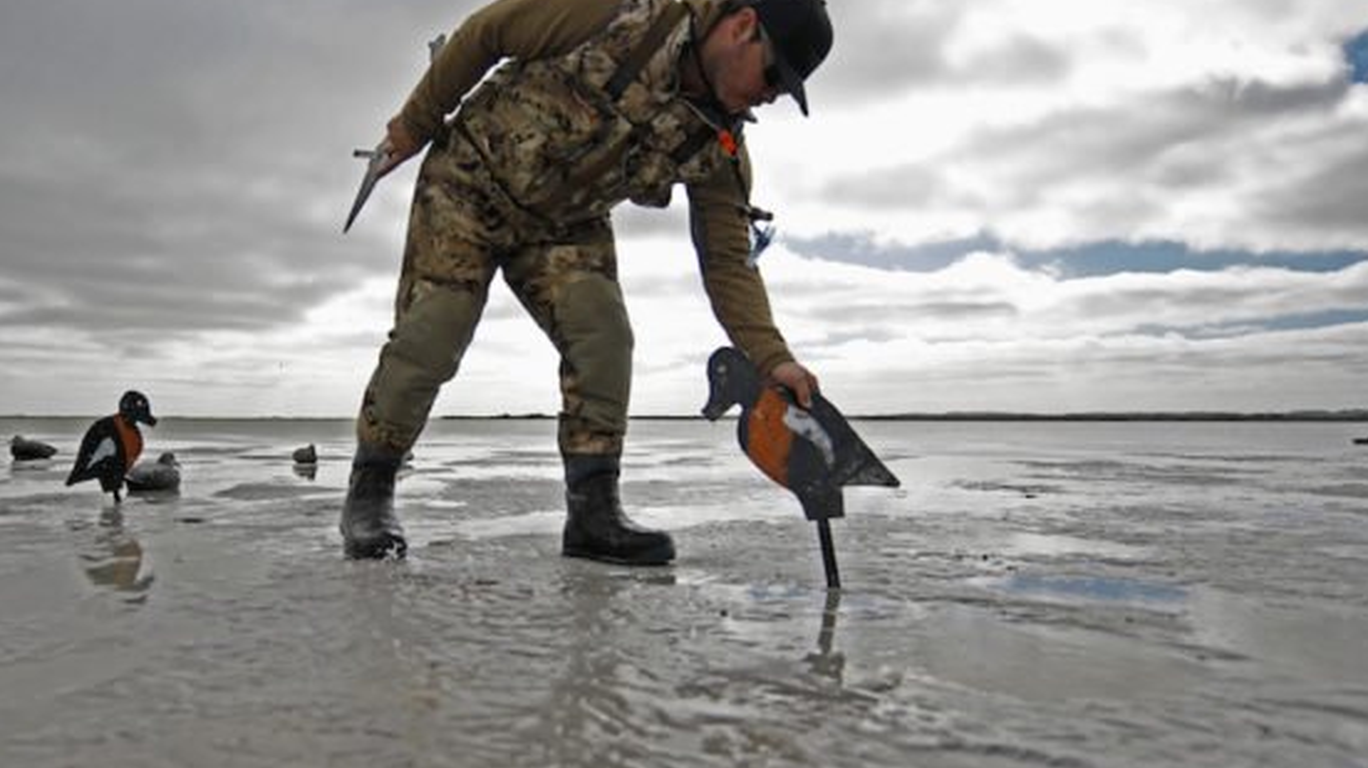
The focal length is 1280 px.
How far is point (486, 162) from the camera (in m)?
2.775
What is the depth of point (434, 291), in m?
2.855
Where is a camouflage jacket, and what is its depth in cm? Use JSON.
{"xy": [603, 120], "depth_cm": 266.7}
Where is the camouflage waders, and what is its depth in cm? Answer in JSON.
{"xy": [462, 288], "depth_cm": 286.8}
